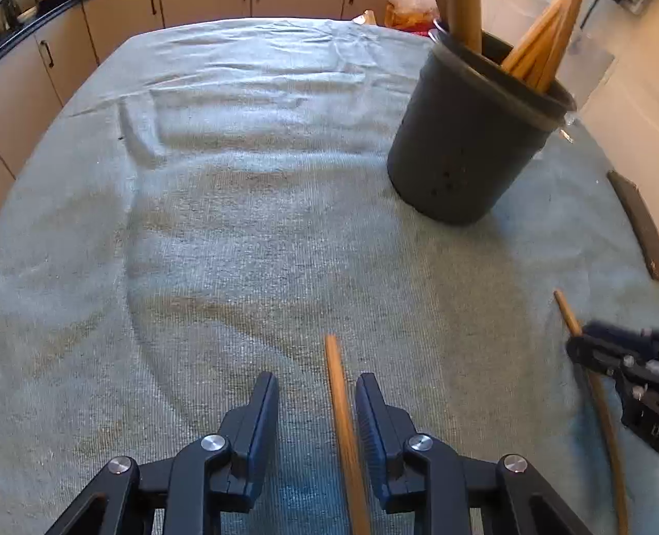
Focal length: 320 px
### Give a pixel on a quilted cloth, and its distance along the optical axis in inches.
No quilted cloth in view, so I can't say.

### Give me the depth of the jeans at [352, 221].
I can't tell, because I don't see any jeans.

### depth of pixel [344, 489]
Measured from the camera, pixel [344, 489] is 4.2 inches away.

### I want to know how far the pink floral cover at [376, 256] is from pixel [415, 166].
I can't see the pink floral cover here.

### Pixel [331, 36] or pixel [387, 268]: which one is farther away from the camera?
Ranking pixel [331, 36] and pixel [387, 268] by depth, the farther comes out as pixel [331, 36].

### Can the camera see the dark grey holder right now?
Yes

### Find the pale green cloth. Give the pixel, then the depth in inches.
[216, 214], 6.3 inches

